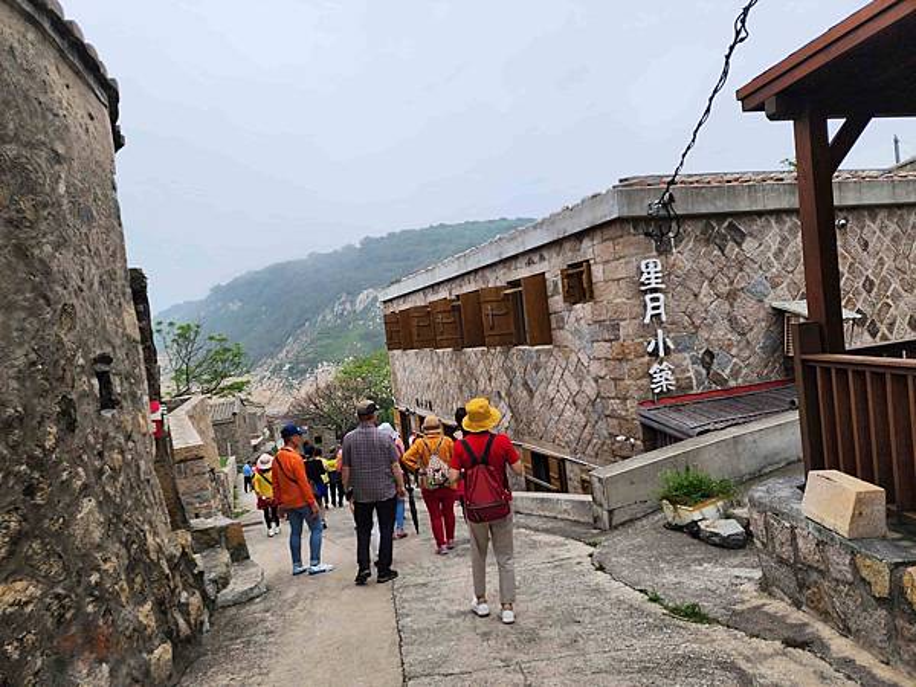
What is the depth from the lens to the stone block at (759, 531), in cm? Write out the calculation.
Edge pixels: (756, 510), (759, 547)
Physical span across the line of sight ≈ 22.7 cm
Span in pixels = sqrt((759 - 756)^2 + (547 - 510)^2) = 37 px
Focal length ≈ 660 px
Distance = focal length * physical span / span in pixels = 660 * 22.7 / 37 = 404.9 cm
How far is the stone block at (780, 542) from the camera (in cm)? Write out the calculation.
Edge pixels: (779, 518), (783, 559)
Physical span across the line of sight ≈ 23.9 cm
Span in pixels = sqrt((783 - 779)^2 + (559 - 518)^2) = 41 px
Distance = focal length * physical span / span in pixels = 660 * 23.9 / 41 = 384.7 cm
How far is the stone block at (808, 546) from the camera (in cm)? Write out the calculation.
Edge pixels: (807, 529), (812, 567)
Physical span across the line of sight ≈ 20.6 cm
Span in pixels = sqrt((812 - 807)^2 + (567 - 529)^2) = 38 px
Distance = focal length * physical span / span in pixels = 660 * 20.6 / 38 = 357.8 cm
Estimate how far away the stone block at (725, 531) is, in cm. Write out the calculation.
Edge pixels: (698, 533), (746, 533)
Physical span across the line of sight ≈ 37.9 cm
Span in pixels = 746 - 698 = 48 px
Distance = focal length * physical span / span in pixels = 660 * 37.9 / 48 = 521.1 cm
